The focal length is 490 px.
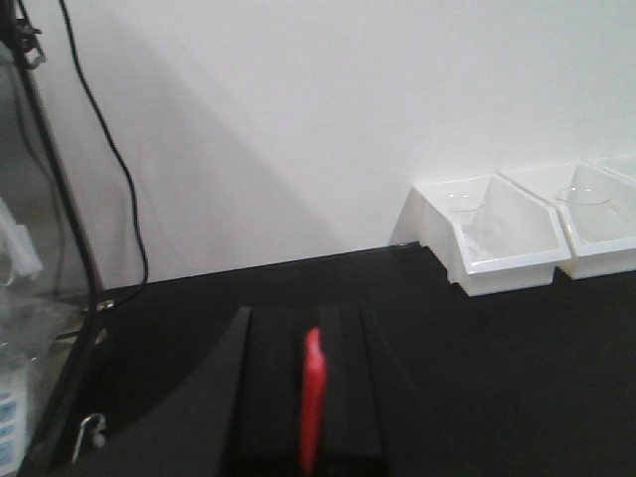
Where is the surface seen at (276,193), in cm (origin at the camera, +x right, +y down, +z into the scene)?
(-5.4, -4.1, 86.0)

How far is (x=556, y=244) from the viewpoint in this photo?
0.703 meters

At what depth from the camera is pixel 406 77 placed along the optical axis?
80.9cm

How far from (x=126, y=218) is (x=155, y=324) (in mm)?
198

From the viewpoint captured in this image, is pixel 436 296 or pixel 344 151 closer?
pixel 436 296

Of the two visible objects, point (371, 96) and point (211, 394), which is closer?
point (211, 394)

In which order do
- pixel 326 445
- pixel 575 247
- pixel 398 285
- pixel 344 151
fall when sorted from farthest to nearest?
pixel 344 151, pixel 398 285, pixel 575 247, pixel 326 445

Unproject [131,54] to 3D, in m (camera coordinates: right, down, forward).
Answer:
(-0.266, -0.246, 0.752)

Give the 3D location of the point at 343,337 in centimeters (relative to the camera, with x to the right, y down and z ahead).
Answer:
(0.7, 2.3, 9.5)

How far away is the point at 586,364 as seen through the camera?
58.0 cm

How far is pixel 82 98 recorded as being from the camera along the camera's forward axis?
0.769m

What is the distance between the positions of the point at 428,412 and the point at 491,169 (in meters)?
0.879

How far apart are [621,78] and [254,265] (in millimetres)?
718

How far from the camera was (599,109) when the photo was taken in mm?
871

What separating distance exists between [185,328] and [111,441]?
713 mm

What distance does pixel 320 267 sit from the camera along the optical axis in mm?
870

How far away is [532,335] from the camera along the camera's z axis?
637mm

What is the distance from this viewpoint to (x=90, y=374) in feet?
2.215

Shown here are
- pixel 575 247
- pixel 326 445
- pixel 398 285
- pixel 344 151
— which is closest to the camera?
pixel 326 445

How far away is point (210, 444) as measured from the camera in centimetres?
6.6

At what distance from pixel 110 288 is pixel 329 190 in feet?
1.421

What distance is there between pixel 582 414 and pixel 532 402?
0.158ft

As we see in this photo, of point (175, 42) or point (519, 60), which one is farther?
point (519, 60)
